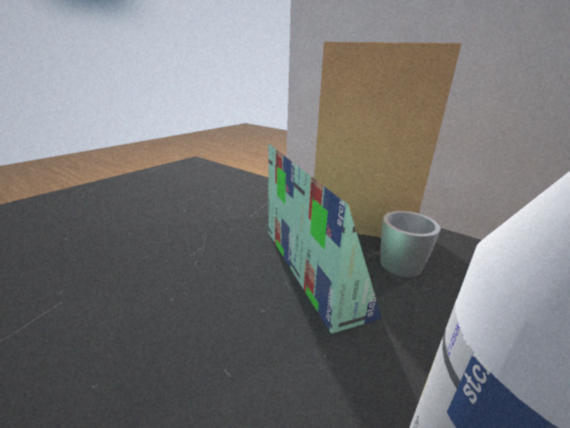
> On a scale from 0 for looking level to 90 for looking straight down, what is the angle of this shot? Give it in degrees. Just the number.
27
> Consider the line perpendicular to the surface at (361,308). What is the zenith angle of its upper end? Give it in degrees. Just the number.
90
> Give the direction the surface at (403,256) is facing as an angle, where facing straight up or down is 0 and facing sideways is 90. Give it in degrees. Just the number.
83
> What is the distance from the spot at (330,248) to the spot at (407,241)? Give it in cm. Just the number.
10
